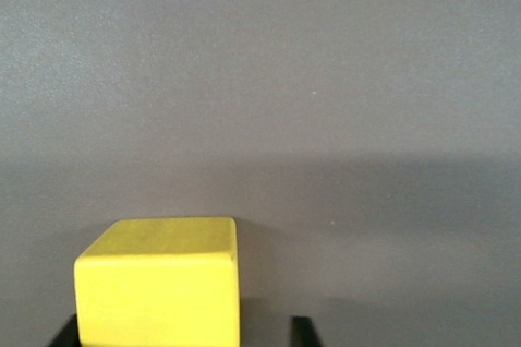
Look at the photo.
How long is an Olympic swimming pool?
50 metres
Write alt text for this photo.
A bright yellow block sits on a plain grey surface, with dark blurry tips at the bottom edge.
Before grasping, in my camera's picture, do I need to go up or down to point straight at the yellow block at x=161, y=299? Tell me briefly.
Up, in the image.
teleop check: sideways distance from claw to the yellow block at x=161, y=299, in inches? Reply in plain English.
Roughly 0.3 inches to the left for the yellow block at x=161, y=299.
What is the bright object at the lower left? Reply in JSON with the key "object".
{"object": "yellow block"}
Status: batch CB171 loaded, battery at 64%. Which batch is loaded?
The loaded batch is CB171.
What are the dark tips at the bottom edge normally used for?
They look like gripper fingertips, which are normally used for grasping and holding objects.
